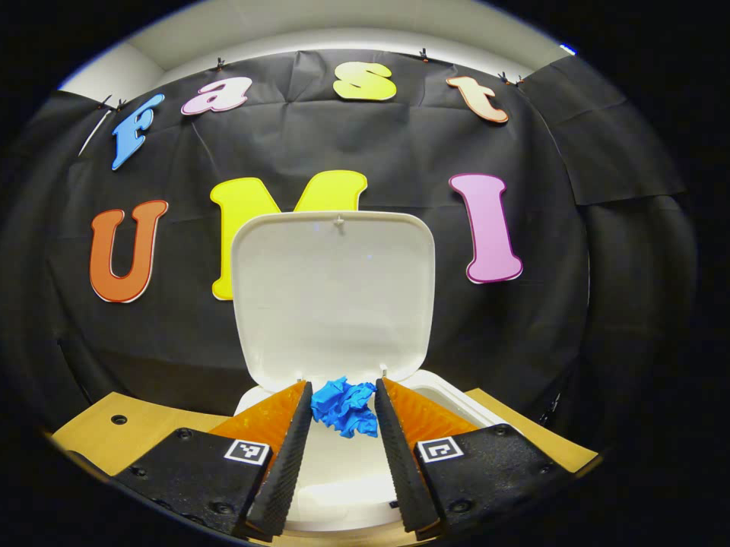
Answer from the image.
**Question:** In this photo, does point (492, 283) lie less than 100 cm from the point the shot was taken from?
**Answer:** Yes

**Question:** Which is closer: point (239, 175), point (496, 199)?
**Answer:** Point (239, 175)

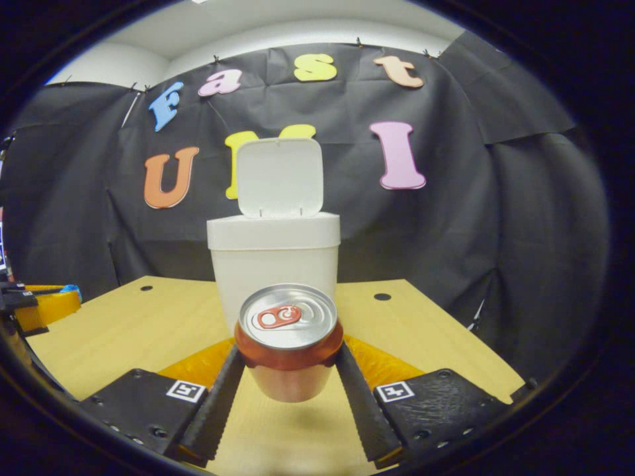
**Question:** In this photo, does point (187, 139) lie less than 40 cm from the point the shot was taken from?
**Answer:** No

**Question:** Which is closer: point (200, 359), point (270, 283)?
**Answer:** Point (200, 359)

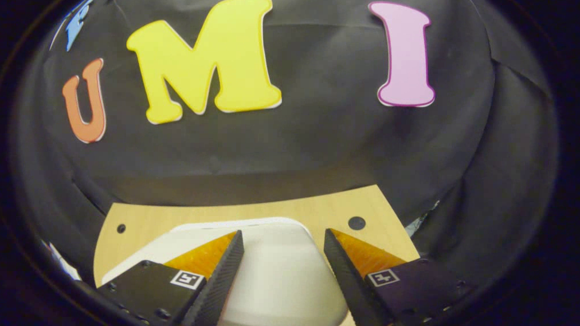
**Question:** In this photo, does point (322, 99) lie less than 79 cm from the point the shot was taken from?
**Answer:** Yes

**Question:** Which is closer: point (363, 30), point (338, 272)?
**Answer:** Point (338, 272)

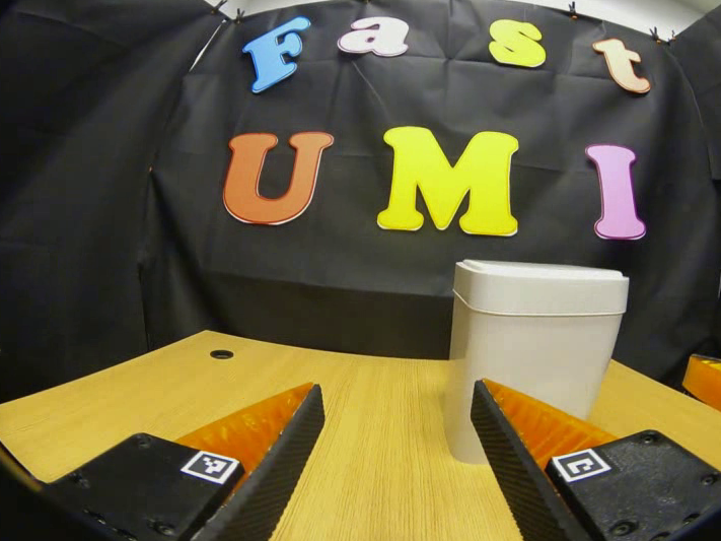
**Question:** In this photo, does point (369, 486) lie less than 62 cm from the point the shot was taken from?
**Answer:** Yes

**Question:** Which is closer: point (600, 370), point (395, 92)?
**Answer:** Point (600, 370)

